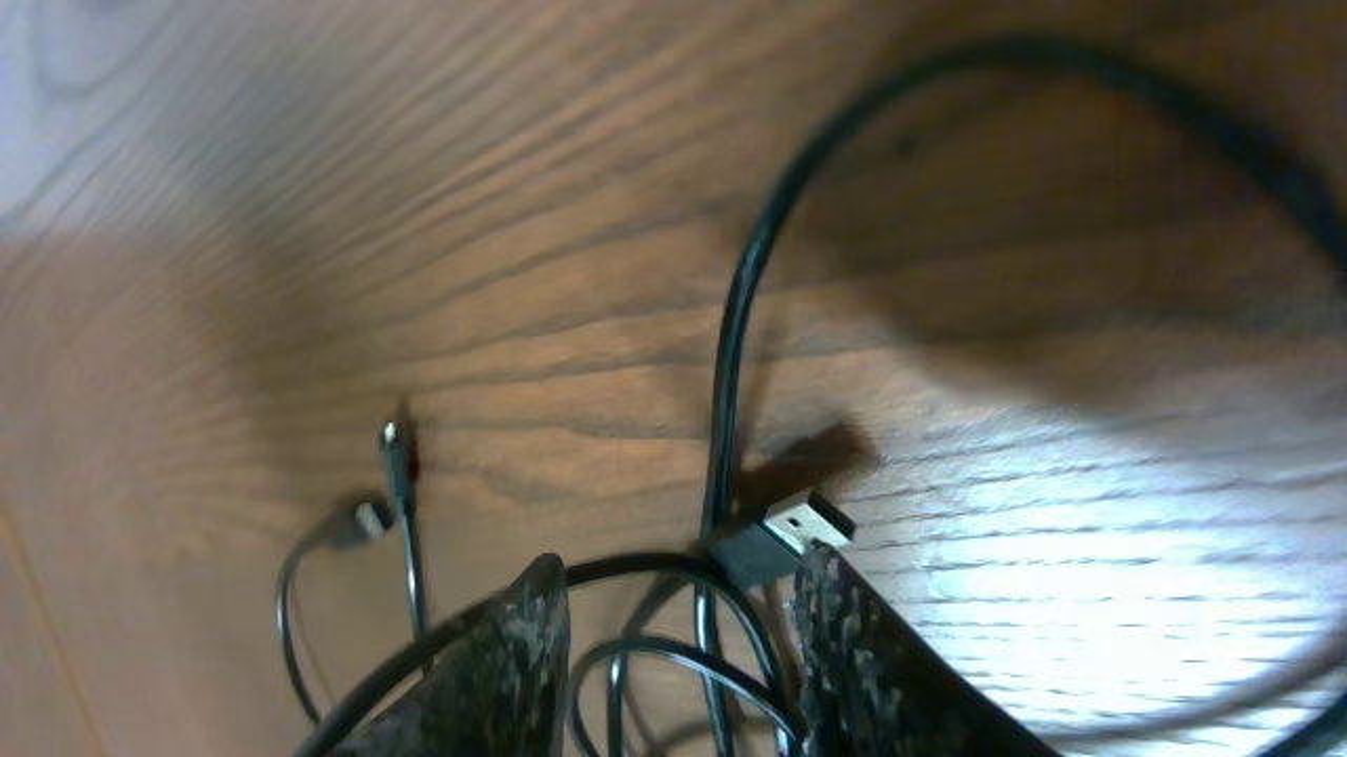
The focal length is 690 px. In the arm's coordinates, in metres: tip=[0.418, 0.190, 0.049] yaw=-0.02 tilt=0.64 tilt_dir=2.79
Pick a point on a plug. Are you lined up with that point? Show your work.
Plug: at (754, 547)
Going straight down, the gripper lands at: (786, 527)
Offset right in the image ≈ -0.008 m
Offset up in the image ≈ -0.008 m
Image right, in the arm's axes = (cos(yaw), sin(yaw)) = (cos(-0.02), sin(-0.02)) = (1.000, -0.020)
Image up, in the arm's axes = (-sin(yaw), cos(yaw)) = (0.020, 1.000)
Move = offset right × image right + offset up × image up = -0.008 × (1.000, -0.020) + (-0.008) × (0.020, 1.000) = (-0.008, -0.008) m
Target = tip + move = (0.418, 0.190) + (-0.008, -0.008) = (0.410, 0.182) m
Distance to move = √((-0.008)² + (-0.008)²) = 0.011 m
Lined up (within 0.02 m)? 0.011 < 0.02, so yes
